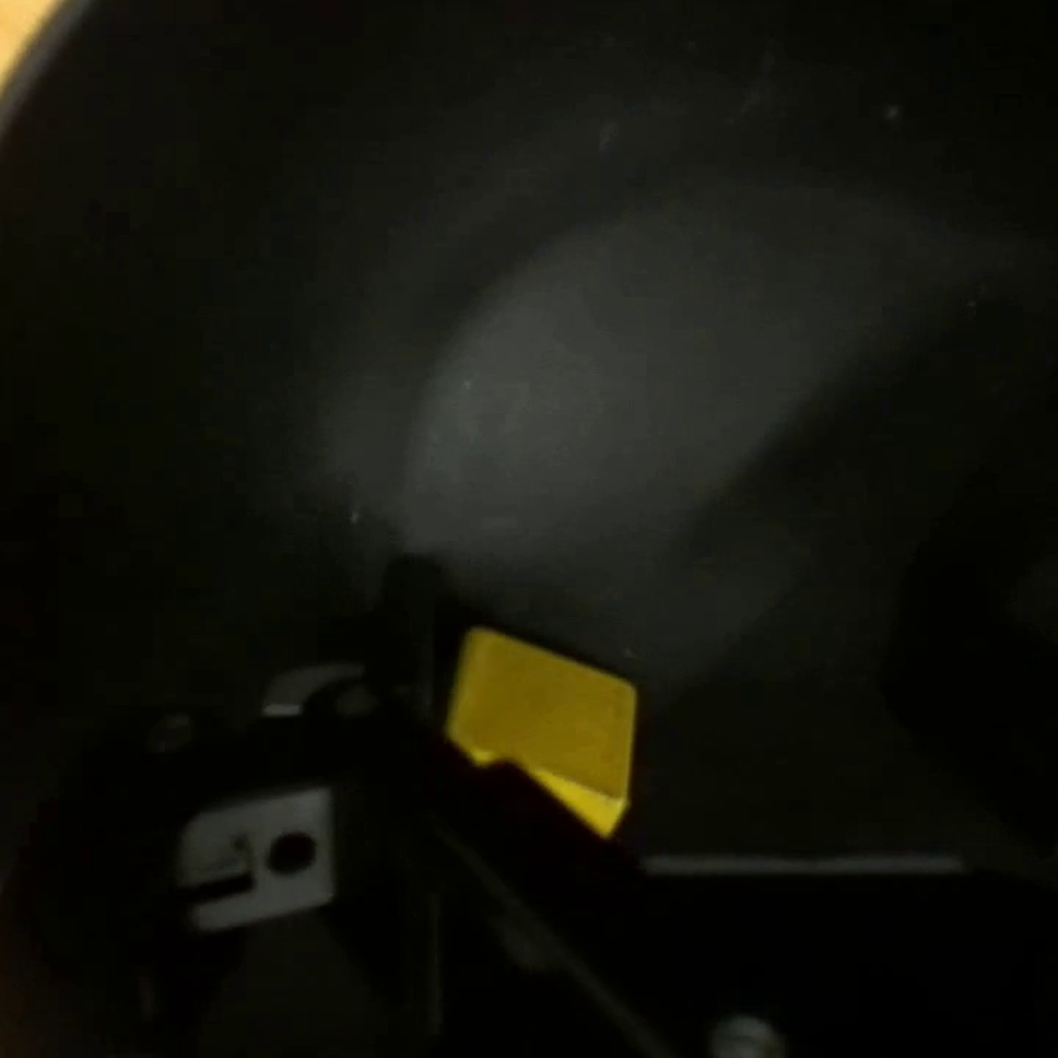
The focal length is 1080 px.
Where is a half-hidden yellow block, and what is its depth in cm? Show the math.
Pixel: (544, 710)
Opposite edges: (453, 697), (629, 763)
Span in the image = sqrt((629 - 453)^2 + (763 - 697)^2) = 188 px
Physical span: about 2.6 cm
Distance = focal length * physical span / span in the image = 1080 * 2.6 / 188 = 14.9 cm
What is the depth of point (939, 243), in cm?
14.0
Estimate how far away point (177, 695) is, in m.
0.139
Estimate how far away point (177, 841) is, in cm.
9.7
